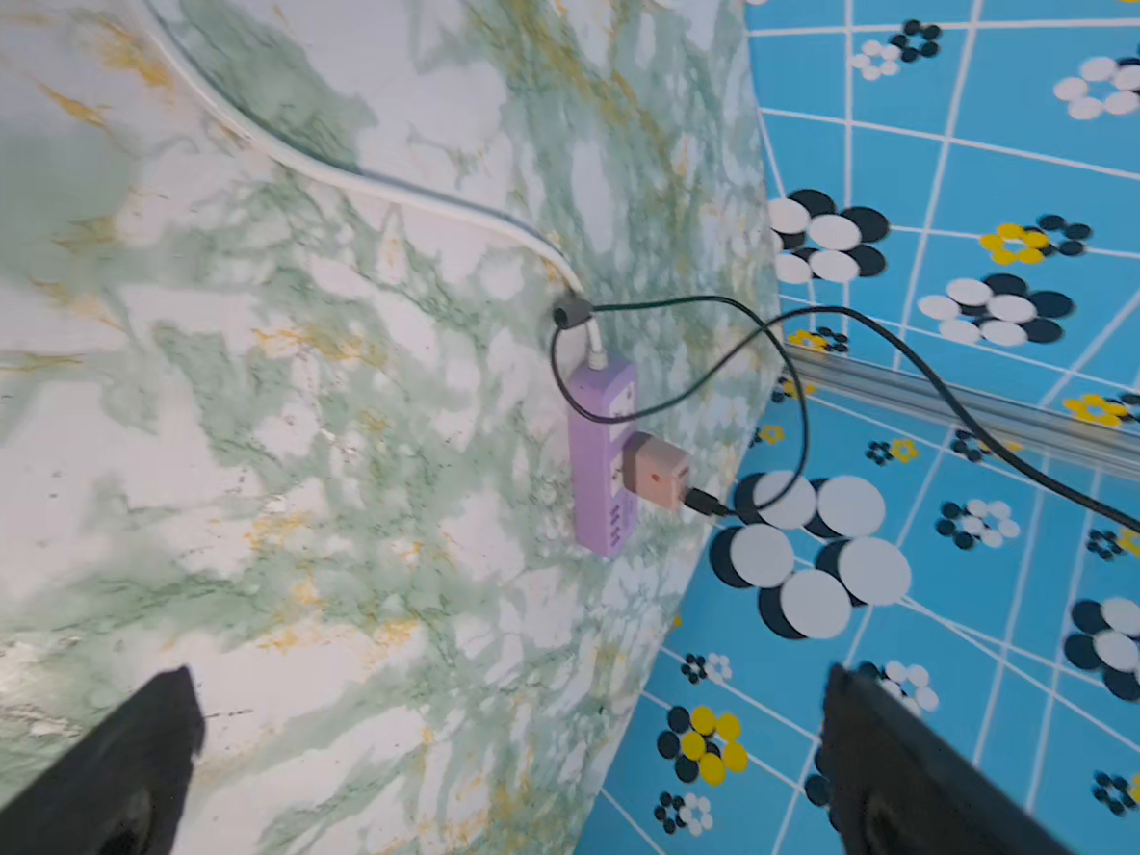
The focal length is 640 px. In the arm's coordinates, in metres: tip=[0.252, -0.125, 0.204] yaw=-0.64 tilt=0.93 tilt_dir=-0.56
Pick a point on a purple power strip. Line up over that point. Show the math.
Purple power strip: pixel (605, 394)
Going straight down, the gripper lands at: (13, 366)
Gap right in the image ≈ 0.307 m
Gap up in the image ≈ -0.122 m
Image right, in the arm's axes = (cos(yaw), sin(yaw)) = (cos(-0.64), sin(-0.64)) = (0.802, -0.597)
Image up, in the arm's axes = (-sin(yaw), cos(yaw)) = (0.597, 0.802)
Move = gap right × image right + gap up × image up = 0.307 × (0.802, -0.597) + (-0.122) × (0.597, 0.802) = (0.173, -0.281) m
New position = tip + move = (0.252, -0.125) + (0.173, -0.281) = (0.425, -0.406) m
Length of the move = √(0.173² + (-0.281)²) = 0.330 m
Lined up already (within 0.02 m)? 0.330 ≥ 0.02, so no
